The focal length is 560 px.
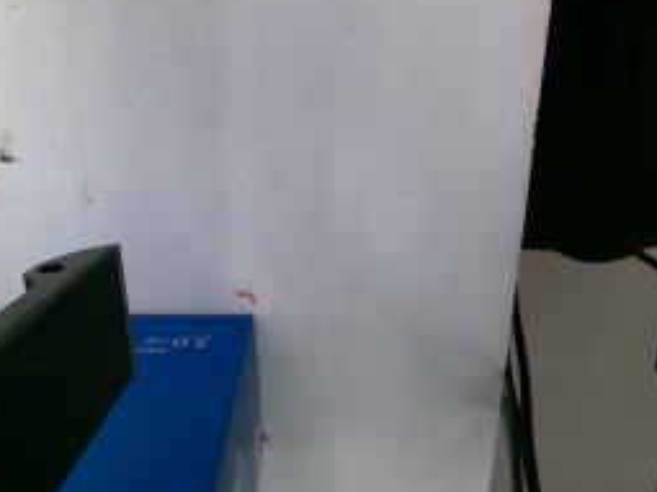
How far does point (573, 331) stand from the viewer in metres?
1.044

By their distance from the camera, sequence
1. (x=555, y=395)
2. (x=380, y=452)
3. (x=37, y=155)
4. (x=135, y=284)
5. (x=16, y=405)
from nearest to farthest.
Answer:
(x=16, y=405) < (x=37, y=155) < (x=135, y=284) < (x=380, y=452) < (x=555, y=395)

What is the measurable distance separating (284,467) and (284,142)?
20.5 cm

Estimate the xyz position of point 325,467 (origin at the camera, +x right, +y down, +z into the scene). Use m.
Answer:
(-0.001, 0.140, 0.352)

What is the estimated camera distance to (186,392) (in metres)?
0.244

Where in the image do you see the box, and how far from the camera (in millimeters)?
[148, 457], 209 millimeters

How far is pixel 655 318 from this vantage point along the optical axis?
1.037m

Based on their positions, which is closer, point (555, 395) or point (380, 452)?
point (380, 452)

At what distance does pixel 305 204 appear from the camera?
0.938 ft

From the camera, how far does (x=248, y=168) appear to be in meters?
0.279

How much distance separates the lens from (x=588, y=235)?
391 millimetres

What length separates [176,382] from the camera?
250mm

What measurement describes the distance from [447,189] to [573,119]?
0.122 m

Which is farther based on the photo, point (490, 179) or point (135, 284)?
point (135, 284)

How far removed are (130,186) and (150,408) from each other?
0.111 meters

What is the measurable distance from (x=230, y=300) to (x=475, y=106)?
0.530 ft

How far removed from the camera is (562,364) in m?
1.074

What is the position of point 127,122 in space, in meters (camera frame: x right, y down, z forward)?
(-0.096, -0.059, 0.270)
